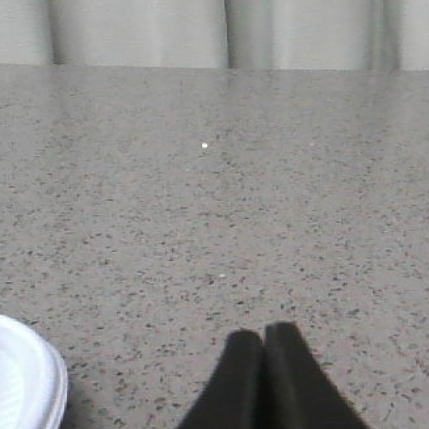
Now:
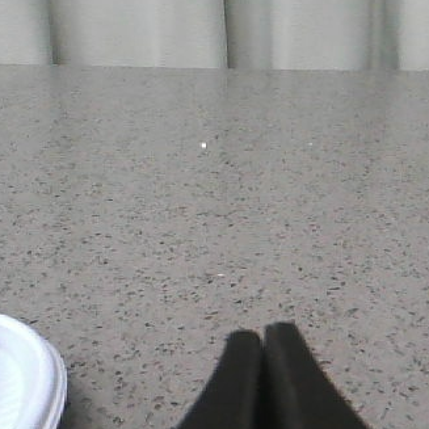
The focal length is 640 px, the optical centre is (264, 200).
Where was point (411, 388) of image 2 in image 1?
[413, 390]
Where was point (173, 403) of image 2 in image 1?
[175, 404]
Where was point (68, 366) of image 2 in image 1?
[69, 367]
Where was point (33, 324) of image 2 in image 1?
[34, 325]
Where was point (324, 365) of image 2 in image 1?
[326, 366]
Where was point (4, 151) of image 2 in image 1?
[5, 151]
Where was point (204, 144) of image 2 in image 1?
[205, 144]
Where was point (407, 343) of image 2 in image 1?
[409, 344]
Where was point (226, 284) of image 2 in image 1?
[227, 284]
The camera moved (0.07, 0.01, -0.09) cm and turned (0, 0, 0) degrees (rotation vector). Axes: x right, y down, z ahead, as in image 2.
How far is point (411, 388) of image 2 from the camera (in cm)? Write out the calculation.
Match in image 1: (413, 390)
Lens distortion: small
Corrected for the turn = (413, 390) rotated by (0, 0, 0) degrees = (413, 390)
Parallax in x = 413 - 411 = 2 px, too small to triangulate
Depth by eye ≈ 22.6 cm
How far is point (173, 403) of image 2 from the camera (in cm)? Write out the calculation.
Match in image 1: (175, 404)
Lens distortion: small
Corrected for the turn = (175, 404) rotated by (0, 0, 0) degrees = (175, 404)
Parallax in x = 175 - 173 = 2 px, too small to triangulate
Depth by eye ≈ 21.7 cm
